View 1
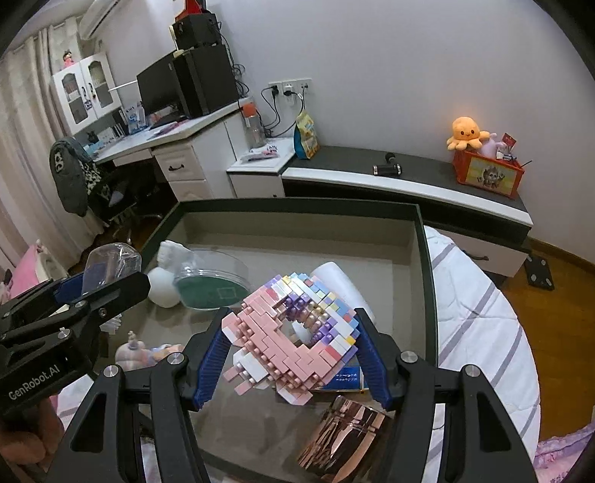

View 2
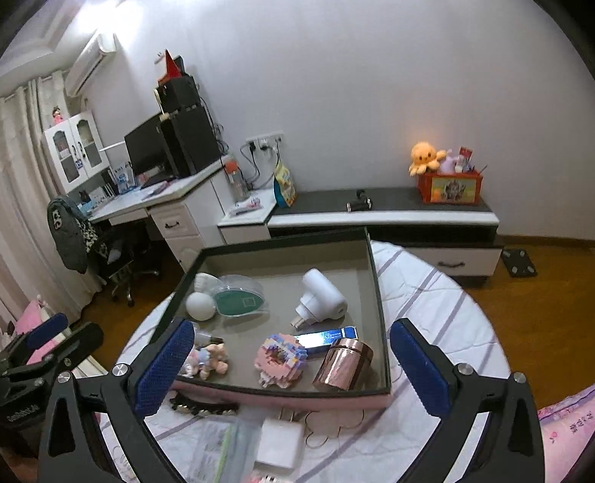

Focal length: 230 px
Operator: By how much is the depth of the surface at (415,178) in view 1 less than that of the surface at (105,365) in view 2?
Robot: 5.6 in
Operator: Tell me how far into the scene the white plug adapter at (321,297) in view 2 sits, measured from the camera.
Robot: Approximately 10.1 in
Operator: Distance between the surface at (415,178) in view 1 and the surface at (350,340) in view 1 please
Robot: Approximately 37.9 in
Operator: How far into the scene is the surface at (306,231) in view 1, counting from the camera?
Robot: Approximately 9.9 in
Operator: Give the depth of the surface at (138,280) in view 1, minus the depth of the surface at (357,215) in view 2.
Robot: -36.8 in
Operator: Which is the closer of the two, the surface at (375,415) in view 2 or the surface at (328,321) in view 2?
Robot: The surface at (375,415) in view 2
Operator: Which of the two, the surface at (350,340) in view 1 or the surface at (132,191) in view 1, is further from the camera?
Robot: The surface at (132,191) in view 1
